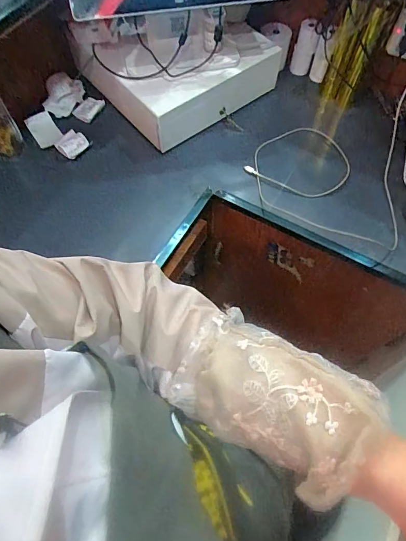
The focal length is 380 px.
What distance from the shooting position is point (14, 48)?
2.609 feet

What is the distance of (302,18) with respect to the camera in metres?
0.828

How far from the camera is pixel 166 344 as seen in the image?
320 mm

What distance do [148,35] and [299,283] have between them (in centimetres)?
63.1

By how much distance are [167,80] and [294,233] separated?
1.304ft

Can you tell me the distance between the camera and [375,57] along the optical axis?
81.0cm

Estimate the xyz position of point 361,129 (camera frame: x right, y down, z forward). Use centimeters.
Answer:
(39.0, -34.7, 92.6)

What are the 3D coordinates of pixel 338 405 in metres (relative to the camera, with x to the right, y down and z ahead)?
(0.093, 0.093, 0.258)

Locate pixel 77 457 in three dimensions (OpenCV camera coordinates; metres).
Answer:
(-0.071, 0.106, 0.214)

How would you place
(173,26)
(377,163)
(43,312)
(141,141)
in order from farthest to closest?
(377,163)
(141,141)
(173,26)
(43,312)

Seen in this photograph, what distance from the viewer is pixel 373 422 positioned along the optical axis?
25.2cm

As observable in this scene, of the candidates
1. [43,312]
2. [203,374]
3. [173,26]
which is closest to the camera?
[43,312]

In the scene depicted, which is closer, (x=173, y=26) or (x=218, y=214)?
(x=173, y=26)

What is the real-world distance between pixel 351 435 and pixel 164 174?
65.2 cm

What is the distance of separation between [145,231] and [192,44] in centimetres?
38.3

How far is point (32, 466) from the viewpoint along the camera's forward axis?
167 millimetres

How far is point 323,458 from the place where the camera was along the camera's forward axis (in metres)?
0.255

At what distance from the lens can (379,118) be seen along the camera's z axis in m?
0.900

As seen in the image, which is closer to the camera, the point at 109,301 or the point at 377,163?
the point at 109,301

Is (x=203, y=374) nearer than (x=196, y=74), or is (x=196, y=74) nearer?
(x=203, y=374)

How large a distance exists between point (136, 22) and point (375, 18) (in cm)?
45.5

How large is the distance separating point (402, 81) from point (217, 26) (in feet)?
1.427

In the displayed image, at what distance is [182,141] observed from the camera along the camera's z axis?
81.7cm
